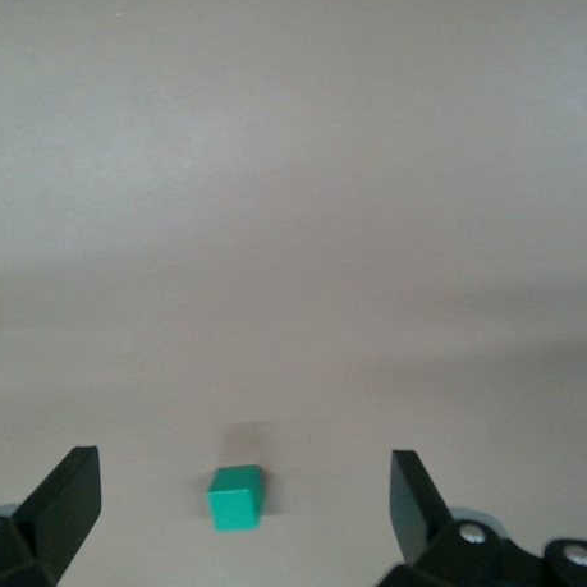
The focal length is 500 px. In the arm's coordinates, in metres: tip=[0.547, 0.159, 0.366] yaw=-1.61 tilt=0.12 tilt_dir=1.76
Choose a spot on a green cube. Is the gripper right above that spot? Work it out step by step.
Green cube: at (235, 490)
Where the gripper would land: (311, 288)
Error right in the image ≈ -0.080 m
Error up in the image ≈ -0.214 m
Image right, in the arm's axes = (cos(yaw), sin(yaw)) = (cos(-1.61), sin(-1.61)) = (-0.039, -0.999)
Image up, in the arm's axes = (-sin(yaw), cos(yaw)) = (0.999, -0.039)
Move = error right · image right + error up · image up = -0.080 · (-0.039, -0.999) + (-0.214) · (0.999, -0.039) = (-0.211, 0.088) m
New position = tip + move = (0.547, 0.159) + (-0.211, 0.088) = (0.336, 0.247) m
Length of the move = √((-0.211)² + 0.088²) = 0.229 m
Lined up (within 0.02 m)? 0.229 ≥ 0.02, so no
